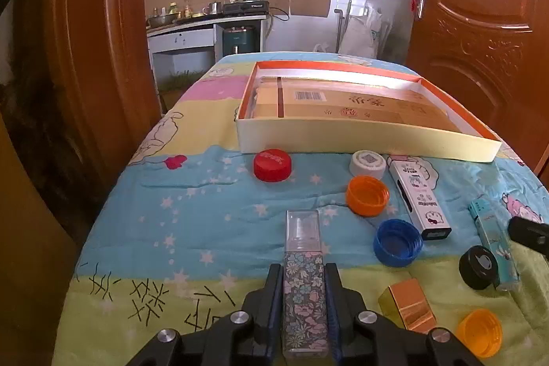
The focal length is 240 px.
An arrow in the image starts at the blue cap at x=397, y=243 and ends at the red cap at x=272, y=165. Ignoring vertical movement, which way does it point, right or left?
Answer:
Left
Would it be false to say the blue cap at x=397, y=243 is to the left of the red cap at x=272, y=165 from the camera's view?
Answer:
Yes
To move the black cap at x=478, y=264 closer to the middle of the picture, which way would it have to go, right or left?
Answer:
Left
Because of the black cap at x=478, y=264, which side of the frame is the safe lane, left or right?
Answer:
Left
